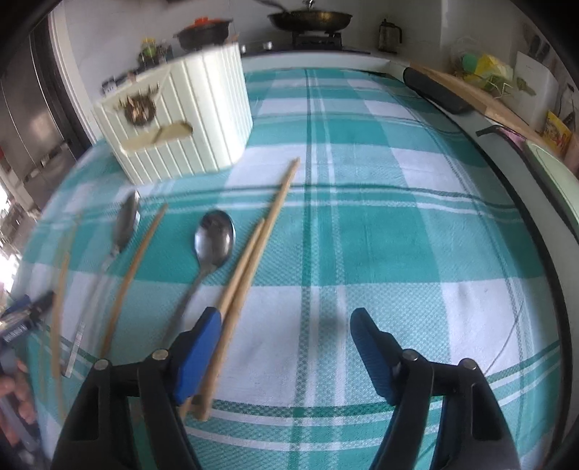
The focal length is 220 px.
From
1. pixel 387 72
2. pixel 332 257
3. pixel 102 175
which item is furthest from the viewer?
pixel 387 72

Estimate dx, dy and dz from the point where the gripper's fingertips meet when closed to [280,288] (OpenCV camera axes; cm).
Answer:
(-0.5, -1.2, 1.2)

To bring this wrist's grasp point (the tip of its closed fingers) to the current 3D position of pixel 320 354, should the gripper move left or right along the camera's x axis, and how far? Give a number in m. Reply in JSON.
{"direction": "right", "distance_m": 0.019}

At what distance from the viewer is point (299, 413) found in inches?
3.86

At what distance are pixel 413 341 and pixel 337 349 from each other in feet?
0.161

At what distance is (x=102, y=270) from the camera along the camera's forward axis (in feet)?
0.526

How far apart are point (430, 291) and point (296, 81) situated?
499 millimetres

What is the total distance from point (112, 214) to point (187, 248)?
142mm

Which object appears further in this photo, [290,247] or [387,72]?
[387,72]

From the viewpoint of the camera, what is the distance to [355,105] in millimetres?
298

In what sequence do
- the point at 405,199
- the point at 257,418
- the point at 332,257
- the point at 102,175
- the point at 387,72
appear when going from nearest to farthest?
the point at 257,418 < the point at 332,257 < the point at 405,199 < the point at 102,175 < the point at 387,72

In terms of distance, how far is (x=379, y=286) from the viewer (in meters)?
0.135

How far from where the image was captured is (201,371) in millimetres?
79

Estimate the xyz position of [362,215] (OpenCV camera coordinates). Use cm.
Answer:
(6.1, -2.7, 16.8)

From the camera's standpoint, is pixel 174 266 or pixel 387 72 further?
pixel 387 72

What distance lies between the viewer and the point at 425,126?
0.844ft

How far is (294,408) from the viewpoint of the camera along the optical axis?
100 millimetres

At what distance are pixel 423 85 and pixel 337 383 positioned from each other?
0.530 m

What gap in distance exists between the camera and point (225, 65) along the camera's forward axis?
0.489ft

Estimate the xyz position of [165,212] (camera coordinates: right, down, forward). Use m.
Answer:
(-0.117, -0.037, 0.192)

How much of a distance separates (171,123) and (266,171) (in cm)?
10.7

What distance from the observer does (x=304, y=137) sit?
9.50 inches

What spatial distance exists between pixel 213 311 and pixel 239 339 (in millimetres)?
35

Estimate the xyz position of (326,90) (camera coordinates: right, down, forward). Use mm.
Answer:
(79, -311, 349)

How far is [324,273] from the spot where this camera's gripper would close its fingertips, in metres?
0.036

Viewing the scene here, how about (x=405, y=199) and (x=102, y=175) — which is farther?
(x=102, y=175)

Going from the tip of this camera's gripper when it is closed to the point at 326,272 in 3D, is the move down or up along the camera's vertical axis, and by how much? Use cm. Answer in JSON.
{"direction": "up", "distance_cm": 2.2}
